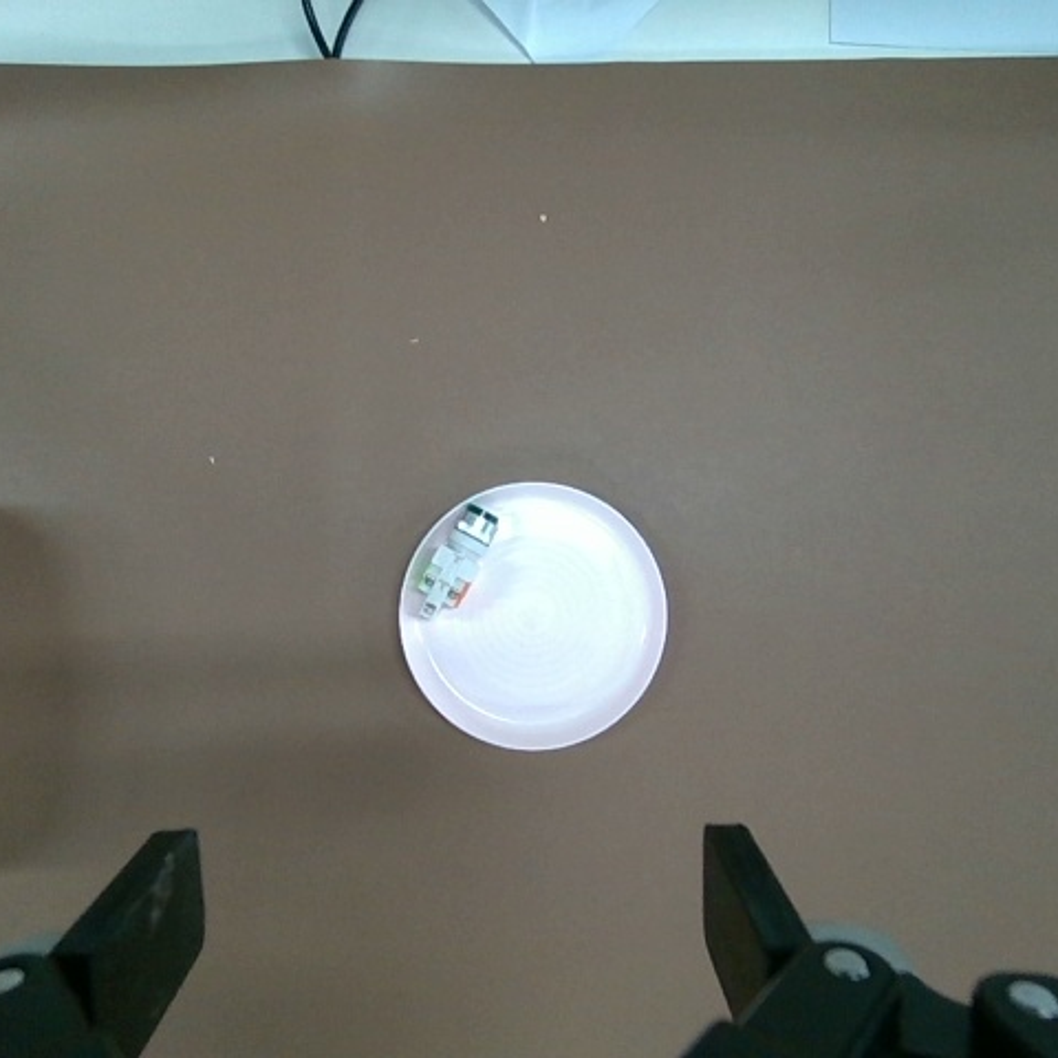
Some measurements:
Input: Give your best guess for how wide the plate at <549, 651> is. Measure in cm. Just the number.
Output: 18.5
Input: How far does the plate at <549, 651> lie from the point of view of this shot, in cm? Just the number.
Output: 59.9
